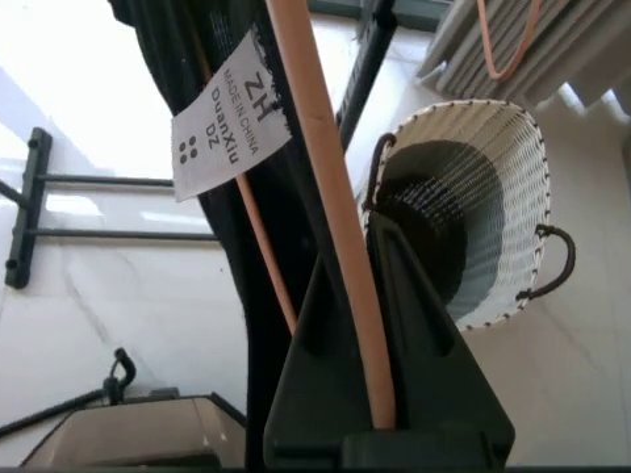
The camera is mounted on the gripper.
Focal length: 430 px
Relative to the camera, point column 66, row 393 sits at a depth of 4 feet.
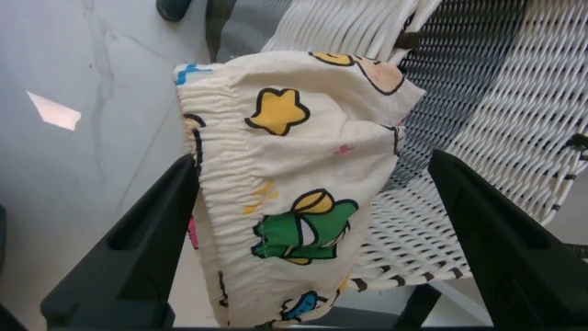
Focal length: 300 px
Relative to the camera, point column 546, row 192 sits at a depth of 1 foot.
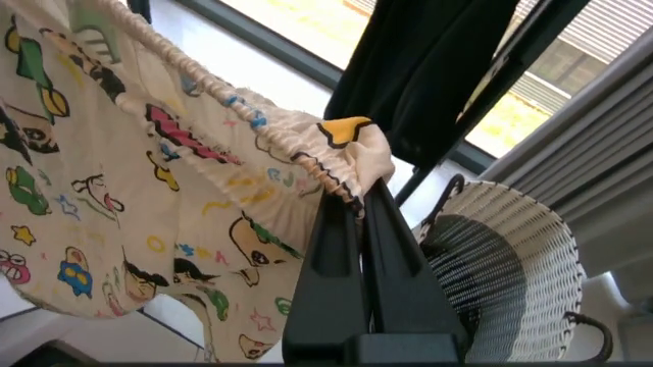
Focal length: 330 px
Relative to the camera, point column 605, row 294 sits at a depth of 5 feet.
